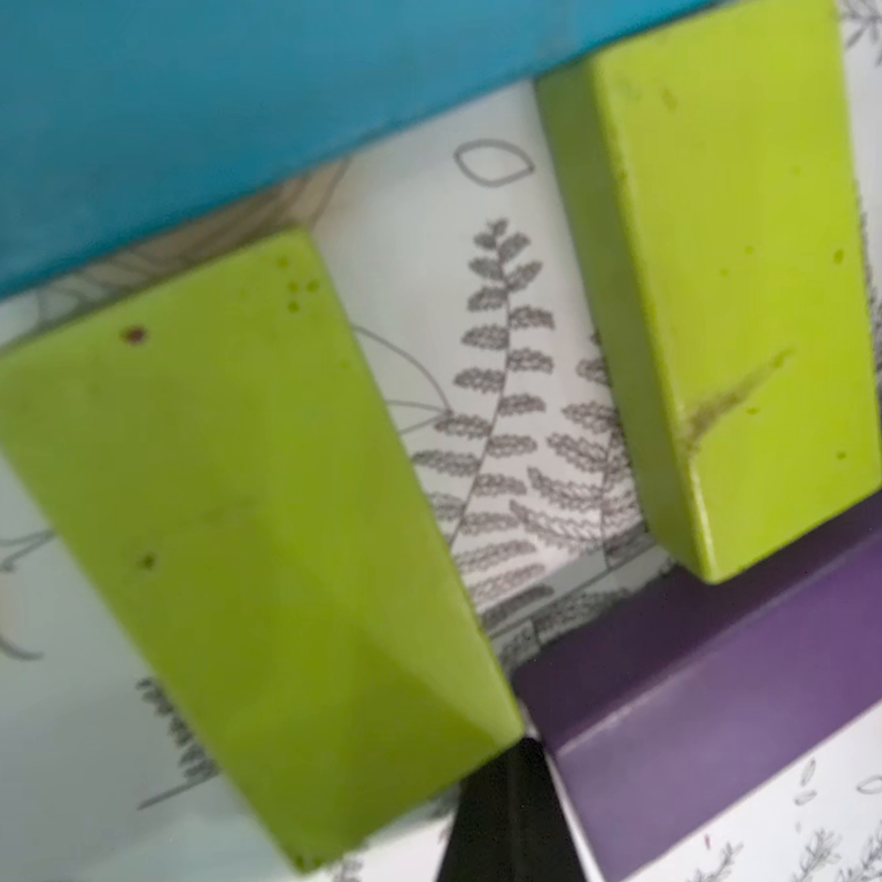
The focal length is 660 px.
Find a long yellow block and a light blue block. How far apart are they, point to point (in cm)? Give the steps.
Long yellow block: at (698, 122), depth ≈ 6.6 cm
Light blue block: at (72, 29), depth ≈ 4.8 cm
Gap in the image plane ≈ 5.2 cm
Depth gap = 6.6 − 4.8 = 1.8 cm
Total distance = √(gap in the image plane² + depth gap²) = √(5.2² + 1.8²) = 5.5 cm
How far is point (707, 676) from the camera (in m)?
0.09
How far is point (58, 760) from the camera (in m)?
0.07
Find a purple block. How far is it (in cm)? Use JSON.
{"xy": [678, 700], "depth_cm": 8.5}
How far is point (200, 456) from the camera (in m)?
0.06
